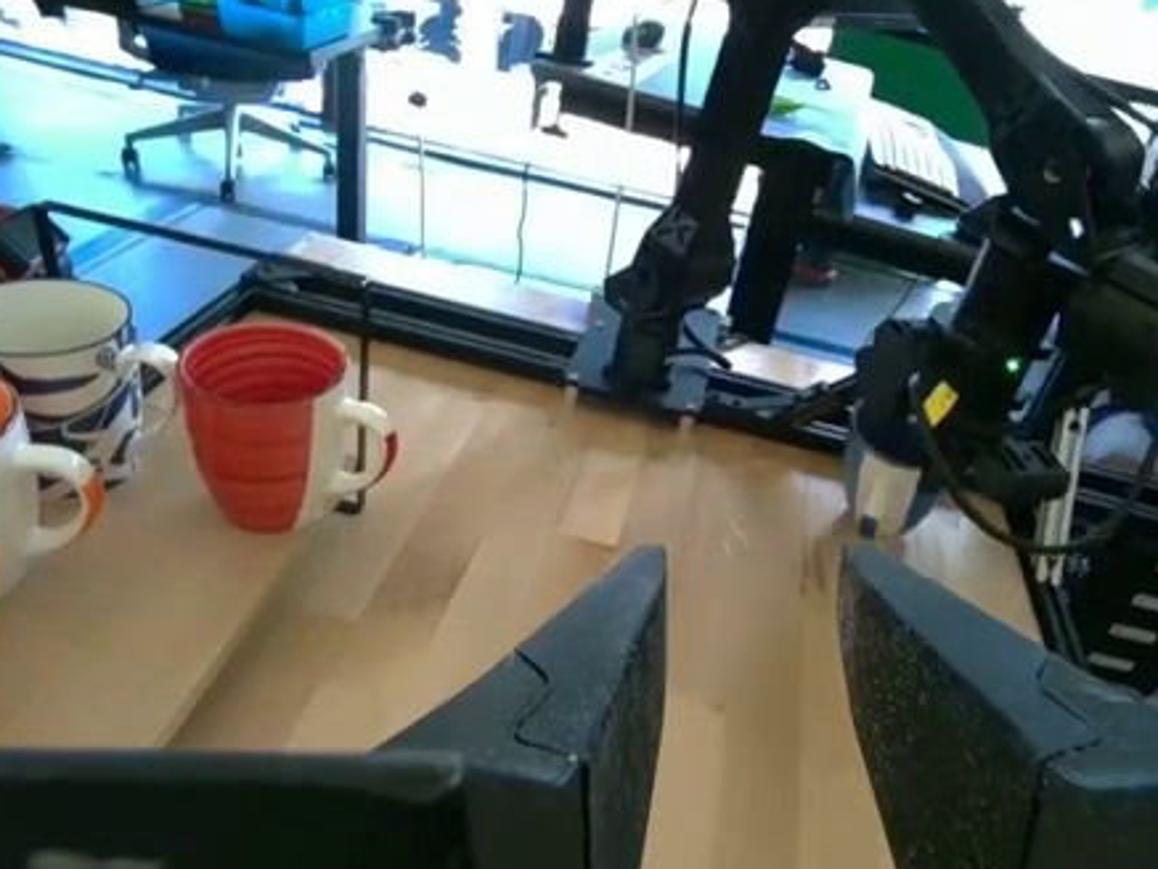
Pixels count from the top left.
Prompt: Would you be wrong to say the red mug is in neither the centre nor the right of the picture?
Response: No.

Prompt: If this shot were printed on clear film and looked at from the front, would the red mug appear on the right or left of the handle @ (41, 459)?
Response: Right.

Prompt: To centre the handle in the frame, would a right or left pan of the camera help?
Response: Left.

